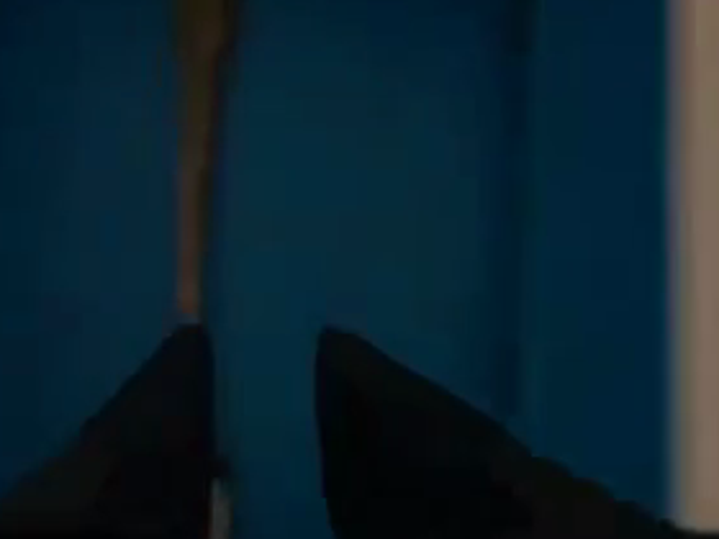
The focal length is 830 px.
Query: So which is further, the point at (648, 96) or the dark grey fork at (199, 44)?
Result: The dark grey fork at (199, 44), it's more distant.
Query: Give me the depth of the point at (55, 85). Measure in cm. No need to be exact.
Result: I'd say 22 centimeters.
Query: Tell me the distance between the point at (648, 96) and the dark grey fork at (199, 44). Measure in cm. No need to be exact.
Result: Around 12 centimeters, point to point.
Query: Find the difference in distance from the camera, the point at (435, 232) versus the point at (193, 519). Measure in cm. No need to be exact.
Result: I'd say 16 centimeters.
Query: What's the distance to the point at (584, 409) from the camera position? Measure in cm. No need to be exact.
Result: Depth: 19 centimeters.
